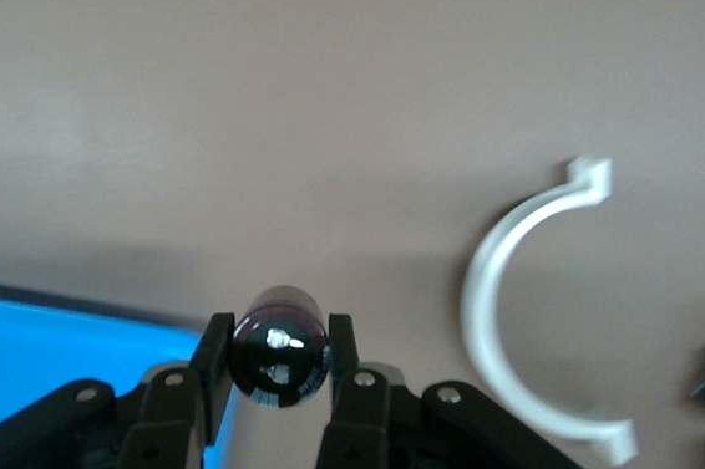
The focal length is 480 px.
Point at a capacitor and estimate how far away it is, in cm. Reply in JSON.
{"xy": [279, 355], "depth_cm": 14.1}
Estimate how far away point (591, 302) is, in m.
0.33
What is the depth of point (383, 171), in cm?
32.4
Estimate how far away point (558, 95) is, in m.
0.33
